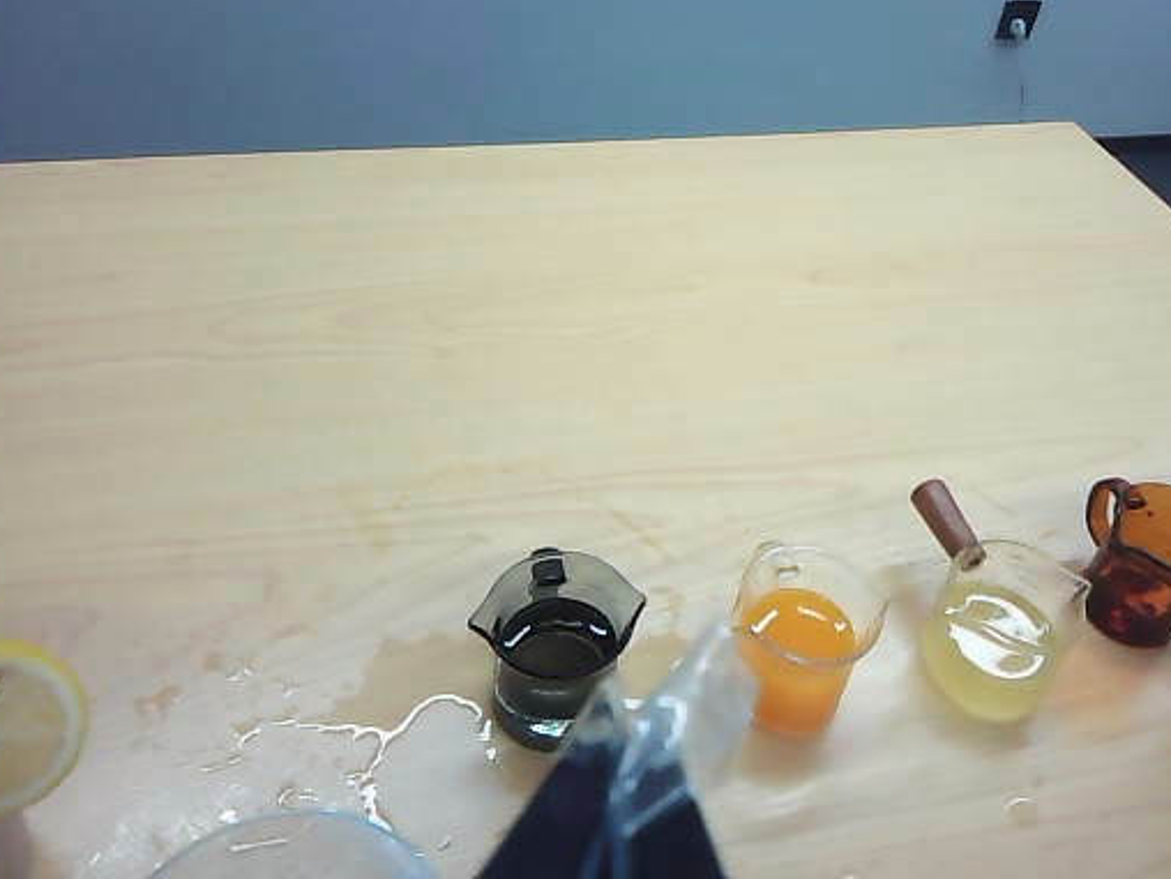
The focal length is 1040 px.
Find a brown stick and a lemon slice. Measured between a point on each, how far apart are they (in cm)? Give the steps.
Brown stick: pixel (948, 515), depth: about 50.1 cm
Lemon slice: pixel (17, 723), depth: about 31.0 cm
Gap across the image: about 31.8 cm
Depth gap = 50.1 - 31.0 = 19.1 cm
Straight-line distance = sqrt(gap across the image^2 + depth gap^2) = sqrt(31.8^2 + 19.1^2) = 37.1 cm
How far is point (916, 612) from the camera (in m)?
0.509
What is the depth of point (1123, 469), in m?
0.611
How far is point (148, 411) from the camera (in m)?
0.535
